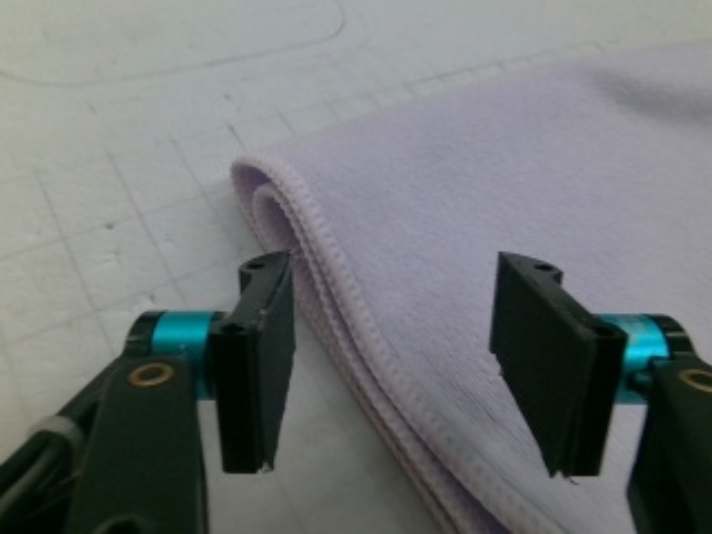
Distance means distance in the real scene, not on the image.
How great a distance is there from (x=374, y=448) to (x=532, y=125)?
0.149 meters

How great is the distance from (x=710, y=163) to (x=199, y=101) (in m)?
0.229

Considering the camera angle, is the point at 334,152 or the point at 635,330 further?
the point at 334,152

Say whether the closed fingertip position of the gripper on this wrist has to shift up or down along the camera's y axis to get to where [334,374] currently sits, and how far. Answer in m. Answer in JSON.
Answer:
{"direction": "down", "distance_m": 0.021}

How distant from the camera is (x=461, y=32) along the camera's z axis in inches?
9.23

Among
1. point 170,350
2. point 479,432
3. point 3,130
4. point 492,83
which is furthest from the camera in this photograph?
point 492,83

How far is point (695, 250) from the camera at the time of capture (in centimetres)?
18.9

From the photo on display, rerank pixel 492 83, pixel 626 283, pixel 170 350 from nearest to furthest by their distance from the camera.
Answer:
pixel 170 350, pixel 626 283, pixel 492 83

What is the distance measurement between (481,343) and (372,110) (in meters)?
0.102

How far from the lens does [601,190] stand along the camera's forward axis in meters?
0.193

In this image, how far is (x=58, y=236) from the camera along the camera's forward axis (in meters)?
0.123

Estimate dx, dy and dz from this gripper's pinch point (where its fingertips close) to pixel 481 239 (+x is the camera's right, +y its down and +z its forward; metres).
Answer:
(0.033, -0.015, 0.046)

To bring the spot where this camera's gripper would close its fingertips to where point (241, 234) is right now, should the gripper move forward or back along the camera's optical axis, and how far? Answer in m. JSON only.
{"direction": "forward", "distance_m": 0.023}

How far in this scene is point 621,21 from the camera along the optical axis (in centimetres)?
29.6

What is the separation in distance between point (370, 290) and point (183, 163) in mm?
72

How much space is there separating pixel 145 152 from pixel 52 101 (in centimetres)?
3.4

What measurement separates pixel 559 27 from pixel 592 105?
7.2 centimetres

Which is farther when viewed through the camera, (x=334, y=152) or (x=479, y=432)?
(x=334, y=152)

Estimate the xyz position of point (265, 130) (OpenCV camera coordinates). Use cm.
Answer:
(-3.1, -4.6, 16.3)

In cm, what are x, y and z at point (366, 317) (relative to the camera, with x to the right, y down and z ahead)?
(0.2, 1.0, 9.9)

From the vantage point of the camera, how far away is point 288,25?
199 mm

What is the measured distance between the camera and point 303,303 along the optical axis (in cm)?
11.5

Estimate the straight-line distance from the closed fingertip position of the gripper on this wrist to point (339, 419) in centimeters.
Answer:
3.3

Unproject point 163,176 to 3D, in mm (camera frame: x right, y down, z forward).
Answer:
(-57, -27, 142)

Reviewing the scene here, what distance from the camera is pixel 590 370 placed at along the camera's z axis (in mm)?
70

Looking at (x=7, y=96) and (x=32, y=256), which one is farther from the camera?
(x=7, y=96)

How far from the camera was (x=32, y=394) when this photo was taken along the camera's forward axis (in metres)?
0.101
